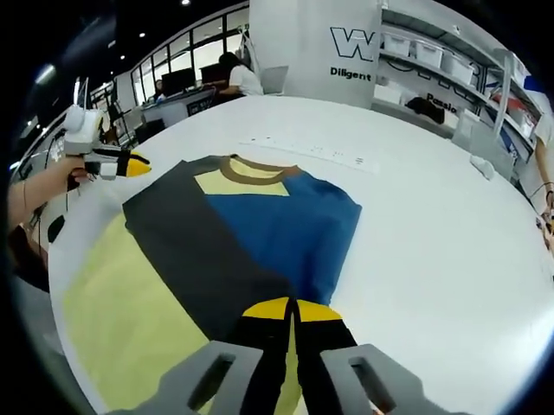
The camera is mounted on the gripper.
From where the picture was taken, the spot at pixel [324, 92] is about 199 centimetres away.
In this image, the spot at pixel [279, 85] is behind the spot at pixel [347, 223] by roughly 144 centimetres.
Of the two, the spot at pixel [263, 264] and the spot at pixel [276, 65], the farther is the spot at pixel [276, 65].
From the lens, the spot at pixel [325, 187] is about 24 centimetres away.
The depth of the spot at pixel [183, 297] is 14 centimetres.
